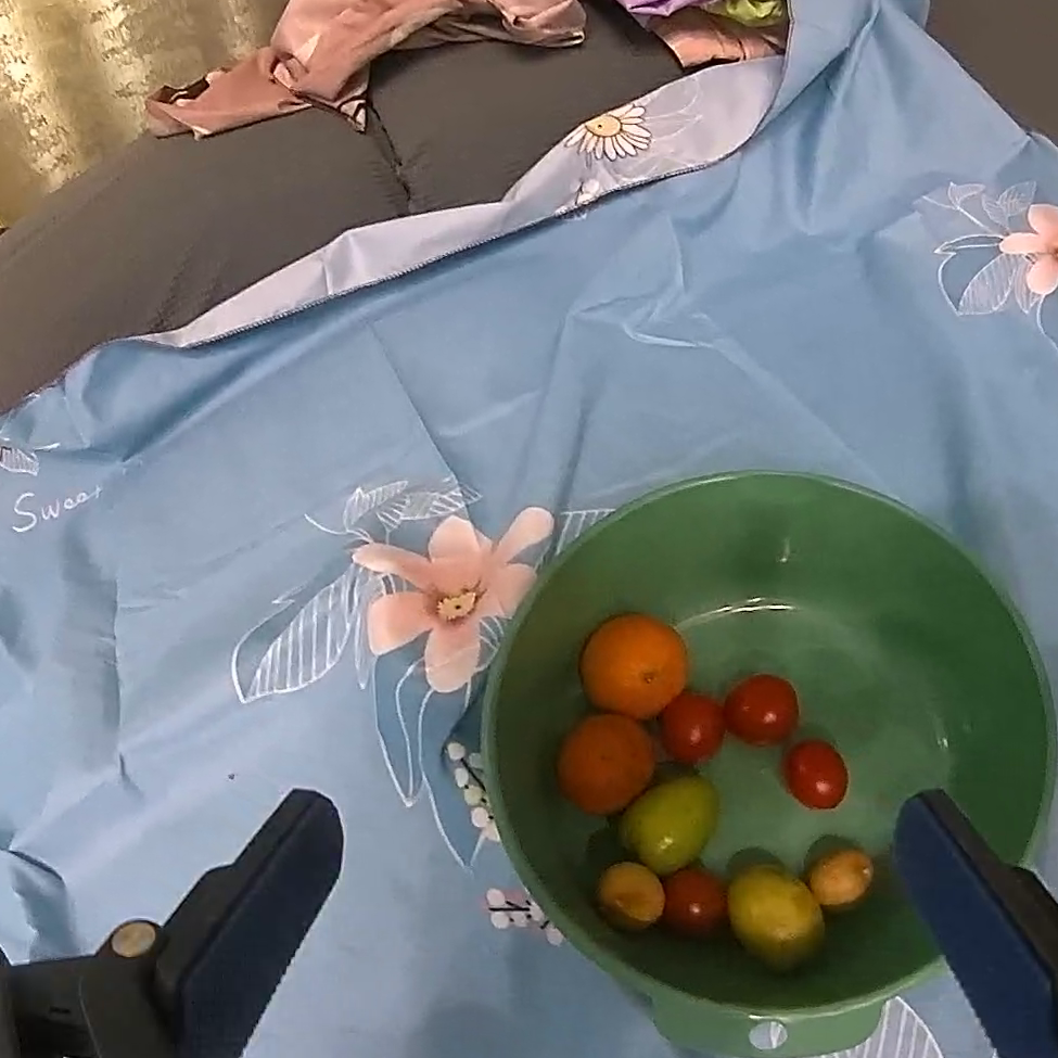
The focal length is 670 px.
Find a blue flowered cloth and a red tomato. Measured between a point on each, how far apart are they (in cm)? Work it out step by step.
Blue flowered cloth: at (236, 566), depth ≈ 34.3 cm
Red tomato: at (761, 709), depth ≈ 27.0 cm
Difference across the image ≈ 29.4 cm
Depth difference = 34.3 − 27.0 = 7.3 cm
Total distance = √(difference across the image² + depth difference²) = √(29.4² + 7.3²) = 30.3 cm
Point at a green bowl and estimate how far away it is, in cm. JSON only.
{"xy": [815, 581], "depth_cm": 29.5}
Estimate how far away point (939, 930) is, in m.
0.087
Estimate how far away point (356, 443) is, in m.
0.385
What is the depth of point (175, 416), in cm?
41.5
